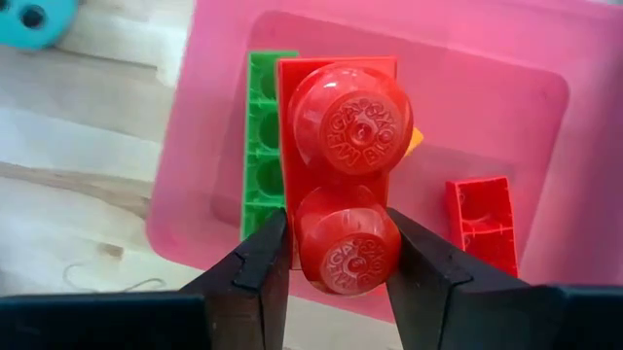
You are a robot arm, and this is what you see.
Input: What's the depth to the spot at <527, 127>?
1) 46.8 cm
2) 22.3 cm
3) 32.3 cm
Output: 2
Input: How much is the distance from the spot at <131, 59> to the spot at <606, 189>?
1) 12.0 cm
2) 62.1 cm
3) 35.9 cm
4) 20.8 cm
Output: 3
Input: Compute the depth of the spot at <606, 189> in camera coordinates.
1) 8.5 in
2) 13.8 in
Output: 1
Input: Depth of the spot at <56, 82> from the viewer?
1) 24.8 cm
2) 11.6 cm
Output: 1
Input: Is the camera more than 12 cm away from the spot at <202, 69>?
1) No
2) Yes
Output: 2
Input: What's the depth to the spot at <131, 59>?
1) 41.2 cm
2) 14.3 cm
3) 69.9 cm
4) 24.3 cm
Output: 4
